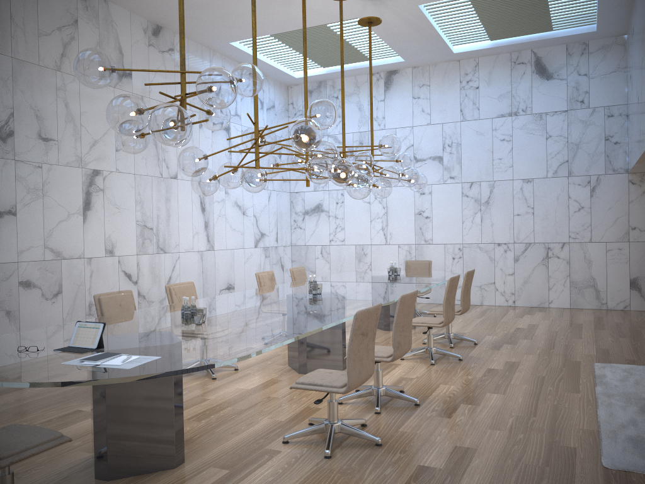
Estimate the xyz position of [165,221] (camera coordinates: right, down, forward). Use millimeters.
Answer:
(-2603, -339, 9252)

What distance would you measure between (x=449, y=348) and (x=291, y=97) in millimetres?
7915

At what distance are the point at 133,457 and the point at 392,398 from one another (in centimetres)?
241

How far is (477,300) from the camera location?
1136 cm

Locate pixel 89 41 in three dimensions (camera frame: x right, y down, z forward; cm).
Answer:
(-329, -283, 788)

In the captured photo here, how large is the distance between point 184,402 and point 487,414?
2679mm

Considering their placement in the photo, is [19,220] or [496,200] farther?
[496,200]

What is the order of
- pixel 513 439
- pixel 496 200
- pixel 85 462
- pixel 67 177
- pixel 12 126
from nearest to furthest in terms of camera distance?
1. pixel 85 462
2. pixel 513 439
3. pixel 12 126
4. pixel 67 177
5. pixel 496 200

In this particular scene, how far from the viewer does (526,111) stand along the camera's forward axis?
1088cm

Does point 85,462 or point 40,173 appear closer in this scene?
point 85,462

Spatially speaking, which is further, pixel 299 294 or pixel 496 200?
pixel 496 200

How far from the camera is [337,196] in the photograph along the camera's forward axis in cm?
1263

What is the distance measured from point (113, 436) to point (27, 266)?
429cm

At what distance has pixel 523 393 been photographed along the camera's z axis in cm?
518

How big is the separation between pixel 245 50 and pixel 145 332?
7818 mm

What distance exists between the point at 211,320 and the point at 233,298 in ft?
5.12

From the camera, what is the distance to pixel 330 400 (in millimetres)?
4134

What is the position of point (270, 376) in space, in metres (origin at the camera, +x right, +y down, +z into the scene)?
(-0.56, 1.44, 5.99)

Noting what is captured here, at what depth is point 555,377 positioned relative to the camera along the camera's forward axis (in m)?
5.73

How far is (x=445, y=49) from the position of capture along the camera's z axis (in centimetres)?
1071

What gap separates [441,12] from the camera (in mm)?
9198

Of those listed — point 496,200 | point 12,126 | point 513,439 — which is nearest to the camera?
point 513,439

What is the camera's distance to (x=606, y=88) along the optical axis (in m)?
10.3
